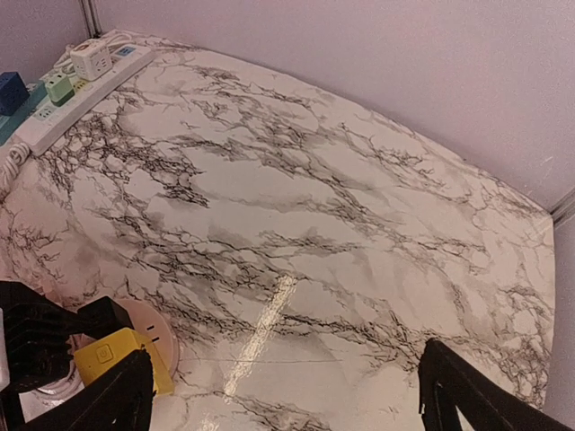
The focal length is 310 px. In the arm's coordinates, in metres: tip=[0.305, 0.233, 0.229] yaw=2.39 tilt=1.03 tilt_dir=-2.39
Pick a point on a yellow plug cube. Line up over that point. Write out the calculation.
Yellow plug cube: at (101, 355)
Going straight down, the gripper lands at: (258, 384)
Gap right in the image ~ -0.127 m
Gap up in the image ~ 0.007 m
Image right, in the arm's axes = (cos(yaw), sin(yaw)) = (cos(2.39), sin(2.39)) = (-0.731, 0.683)
Image up, in the arm's axes = (-sin(yaw), cos(yaw)) = (-0.683, -0.731)
Move = gap right * image right + gap up * image up = -0.127 * (-0.731, 0.683) + 0.007 * (-0.683, -0.731) = (0.088, -0.092) m
Goal = tip + move = (0.305, 0.233) + (0.088, -0.092) = (0.393, 0.141) m
Distance to move = sqrt(0.088**2 + (-0.092)**2) = 0.127 m
Lined up to begin with (within 0.02 m)? 0.127 >= 0.02, so no
